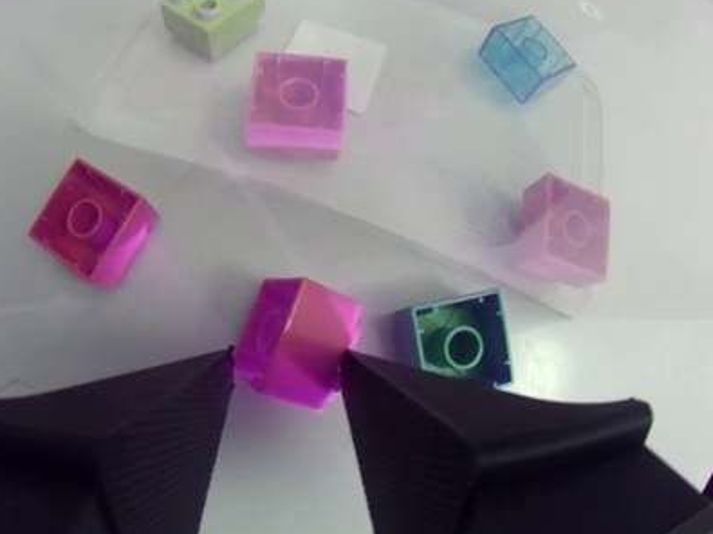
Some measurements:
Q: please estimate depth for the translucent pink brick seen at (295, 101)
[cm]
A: Roughly 13 centimetres.
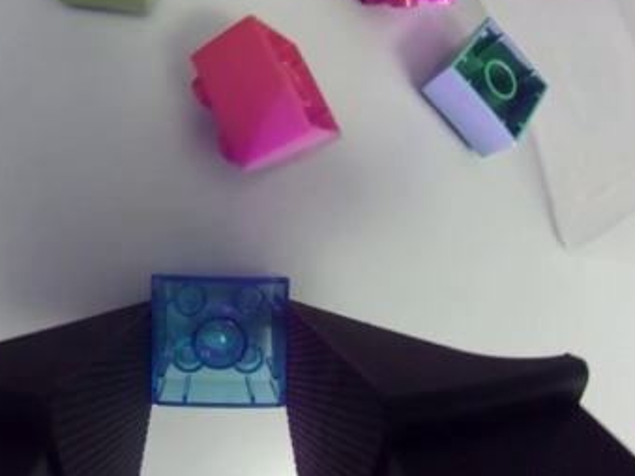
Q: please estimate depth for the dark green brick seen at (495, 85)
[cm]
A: Roughly 13 centimetres.
